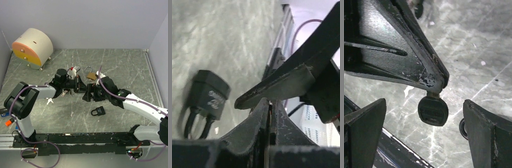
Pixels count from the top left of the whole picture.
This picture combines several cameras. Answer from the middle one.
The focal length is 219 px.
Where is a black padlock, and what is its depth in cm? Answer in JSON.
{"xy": [205, 100], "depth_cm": 26.0}
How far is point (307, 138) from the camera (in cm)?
8.3
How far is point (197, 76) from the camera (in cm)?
26.9
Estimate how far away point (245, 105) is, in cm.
18.2
